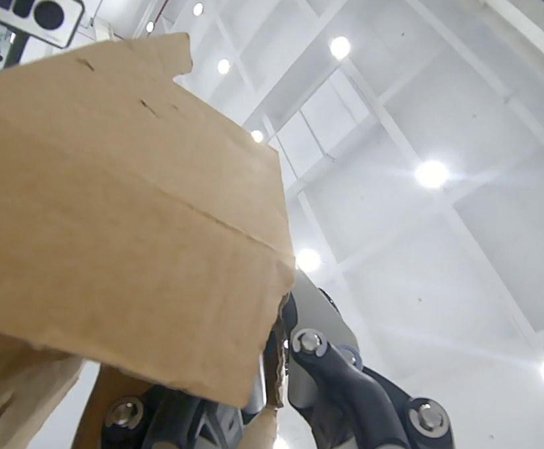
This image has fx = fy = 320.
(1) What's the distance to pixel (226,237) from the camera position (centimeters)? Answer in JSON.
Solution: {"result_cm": 7.9}
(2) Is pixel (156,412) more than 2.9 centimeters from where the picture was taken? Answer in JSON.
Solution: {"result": true}
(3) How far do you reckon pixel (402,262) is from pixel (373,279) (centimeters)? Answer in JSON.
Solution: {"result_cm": 45.0}
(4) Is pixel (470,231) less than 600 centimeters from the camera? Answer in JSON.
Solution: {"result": true}
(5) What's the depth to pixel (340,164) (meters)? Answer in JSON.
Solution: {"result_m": 4.917}
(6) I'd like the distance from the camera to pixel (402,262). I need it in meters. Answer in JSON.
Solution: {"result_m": 4.032}
